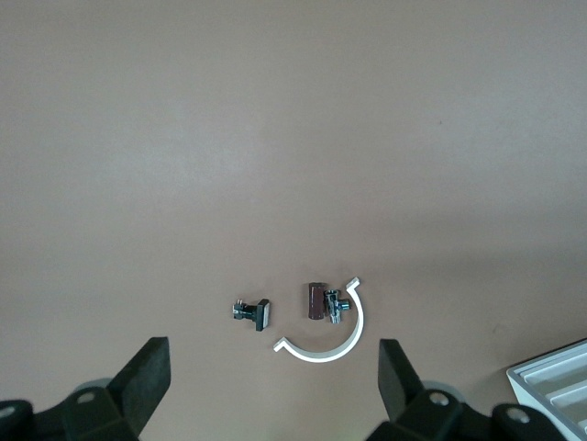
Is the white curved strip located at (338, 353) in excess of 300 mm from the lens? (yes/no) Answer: yes
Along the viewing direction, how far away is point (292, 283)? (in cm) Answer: Approximately 65.2 cm.
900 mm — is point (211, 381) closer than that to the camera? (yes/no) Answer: yes
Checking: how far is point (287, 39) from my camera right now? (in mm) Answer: That's 602 mm.
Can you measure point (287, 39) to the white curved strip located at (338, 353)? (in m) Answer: About 0.559 m, straight-line.
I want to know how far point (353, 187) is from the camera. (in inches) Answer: 24.7 in, roughly.
